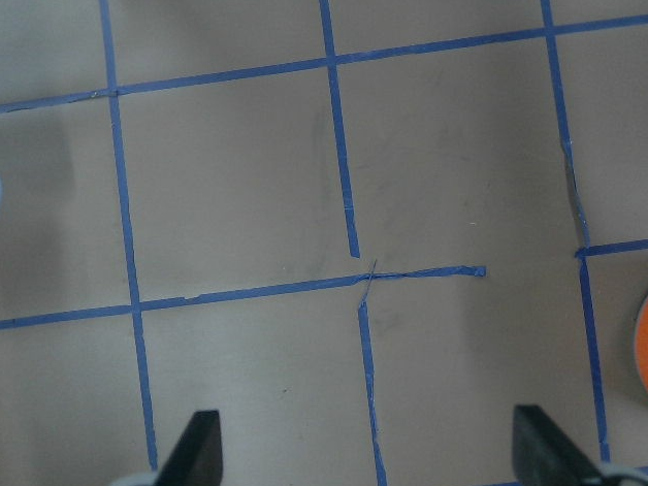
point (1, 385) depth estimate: 52.6 cm
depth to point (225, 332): 51.6 cm
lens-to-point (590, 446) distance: 49.7 cm
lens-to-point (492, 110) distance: 51.1 cm
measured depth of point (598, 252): 50.1 cm
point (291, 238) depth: 51.6 cm
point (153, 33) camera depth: 52.9 cm
